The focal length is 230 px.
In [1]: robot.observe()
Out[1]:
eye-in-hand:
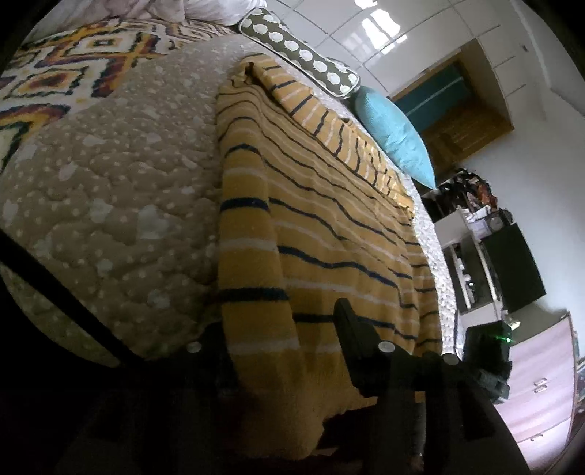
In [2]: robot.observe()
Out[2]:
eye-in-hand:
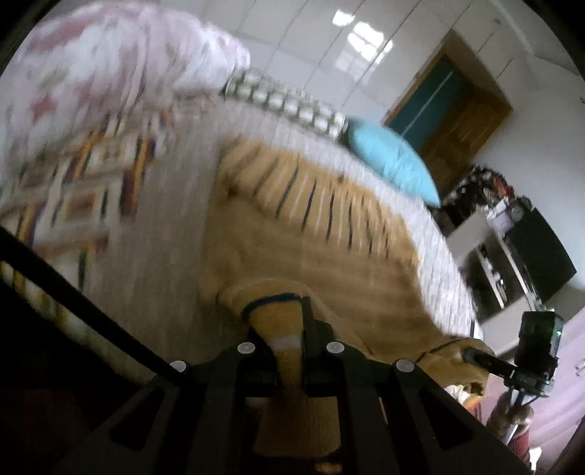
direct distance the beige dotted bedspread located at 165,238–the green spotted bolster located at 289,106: 592 millimeters
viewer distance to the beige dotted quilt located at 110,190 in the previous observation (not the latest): 80 millimeters
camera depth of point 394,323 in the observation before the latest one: 191 millimeters
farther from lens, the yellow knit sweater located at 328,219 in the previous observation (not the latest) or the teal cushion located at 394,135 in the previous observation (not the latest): The teal cushion
